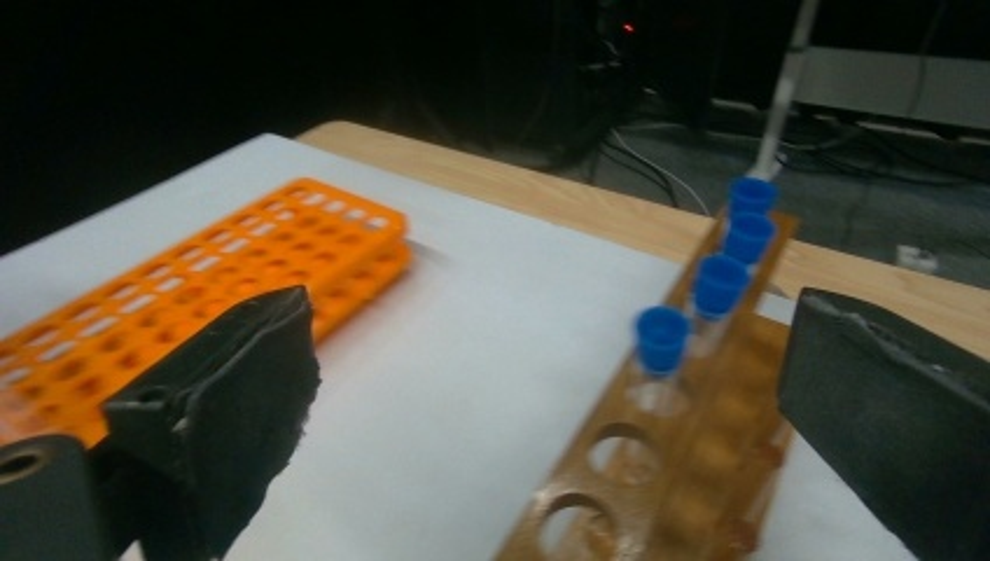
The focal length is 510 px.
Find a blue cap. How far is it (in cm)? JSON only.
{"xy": [661, 321], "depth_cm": 15.4}
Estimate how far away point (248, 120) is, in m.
1.258
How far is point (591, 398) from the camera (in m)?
0.283
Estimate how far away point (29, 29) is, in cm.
83.1
